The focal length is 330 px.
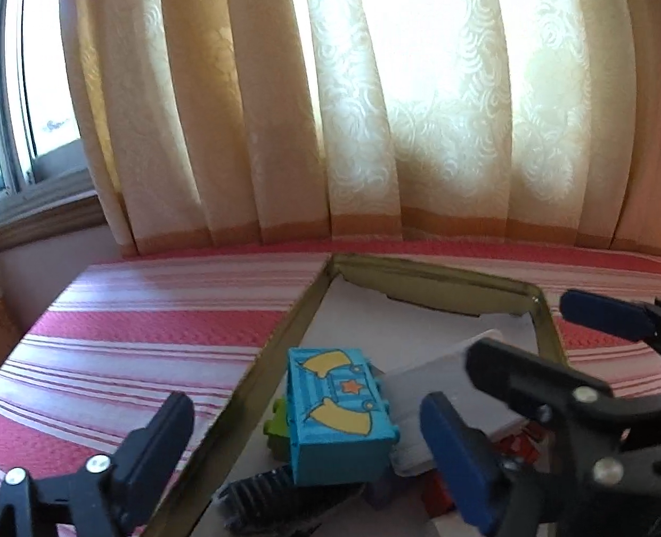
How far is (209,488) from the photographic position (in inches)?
5.23

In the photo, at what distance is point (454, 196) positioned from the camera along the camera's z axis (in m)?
0.40

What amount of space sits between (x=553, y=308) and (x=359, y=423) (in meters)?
0.30

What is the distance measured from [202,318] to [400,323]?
0.19 meters

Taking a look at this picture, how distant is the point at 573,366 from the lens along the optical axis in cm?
22.4

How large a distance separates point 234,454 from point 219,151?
1.071ft

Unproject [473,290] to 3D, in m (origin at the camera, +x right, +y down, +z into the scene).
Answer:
(0.128, 0.017, 0.270)

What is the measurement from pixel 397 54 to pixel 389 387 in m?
0.38

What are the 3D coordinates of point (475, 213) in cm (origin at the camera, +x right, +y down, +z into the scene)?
(19.8, -7.9, 41.2)

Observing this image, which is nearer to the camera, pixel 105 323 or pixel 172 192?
pixel 105 323

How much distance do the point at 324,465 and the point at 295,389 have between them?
3.5 cm

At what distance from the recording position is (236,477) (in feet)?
0.49

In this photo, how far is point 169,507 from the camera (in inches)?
3.95

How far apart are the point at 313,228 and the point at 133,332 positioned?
0.831 ft

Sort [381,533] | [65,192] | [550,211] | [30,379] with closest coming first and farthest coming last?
[381,533]
[30,379]
[550,211]
[65,192]

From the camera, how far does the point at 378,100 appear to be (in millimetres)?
326

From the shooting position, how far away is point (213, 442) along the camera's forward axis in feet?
0.45

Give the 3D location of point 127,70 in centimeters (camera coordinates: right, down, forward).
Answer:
(-23.2, -24.9, 28.1)

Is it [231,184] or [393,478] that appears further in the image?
[231,184]

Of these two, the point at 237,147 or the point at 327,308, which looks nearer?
the point at 327,308

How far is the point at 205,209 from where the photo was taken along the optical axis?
1.294 ft

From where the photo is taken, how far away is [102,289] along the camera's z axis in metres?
0.35

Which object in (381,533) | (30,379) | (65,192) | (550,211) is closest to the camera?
(381,533)
